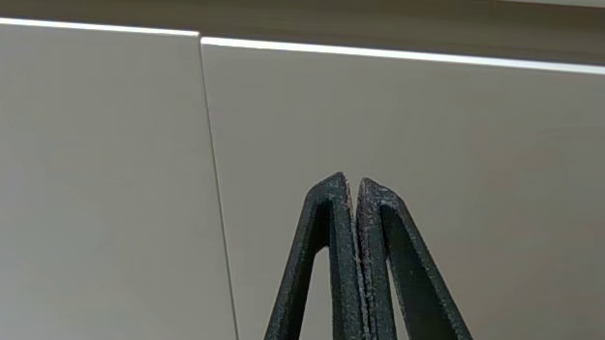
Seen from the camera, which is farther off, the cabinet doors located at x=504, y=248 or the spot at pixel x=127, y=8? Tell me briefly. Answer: The cabinet doors located at x=504, y=248 is farther.
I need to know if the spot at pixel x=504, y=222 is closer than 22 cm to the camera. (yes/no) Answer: No
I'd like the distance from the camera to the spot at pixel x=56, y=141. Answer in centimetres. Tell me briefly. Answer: It's roughly 33.1 cm from the lens.
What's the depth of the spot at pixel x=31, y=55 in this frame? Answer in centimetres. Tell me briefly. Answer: About 29.8 cm from the camera.
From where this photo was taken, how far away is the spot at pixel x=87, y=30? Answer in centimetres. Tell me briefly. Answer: Roughly 28.7 cm from the viewpoint.
